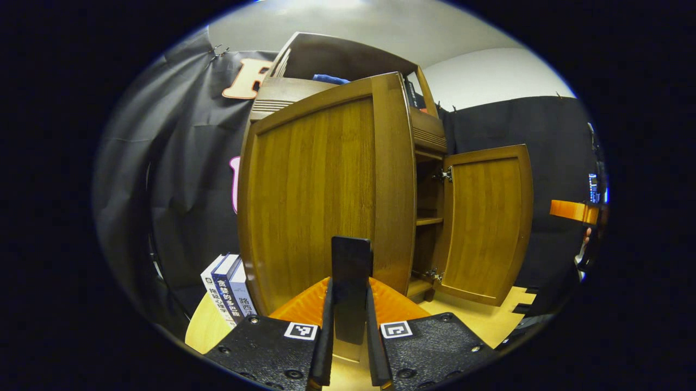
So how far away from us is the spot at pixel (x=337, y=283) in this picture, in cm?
It's 11.0 cm away.
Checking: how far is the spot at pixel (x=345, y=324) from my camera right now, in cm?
Its depth is about 10.6 cm.
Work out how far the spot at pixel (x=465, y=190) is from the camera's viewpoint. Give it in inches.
Around 15.4 in.
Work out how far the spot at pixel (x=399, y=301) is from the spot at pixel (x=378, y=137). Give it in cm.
Approximately 14.3 cm.
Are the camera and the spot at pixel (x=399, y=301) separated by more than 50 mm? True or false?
True
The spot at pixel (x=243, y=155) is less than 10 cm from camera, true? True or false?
False
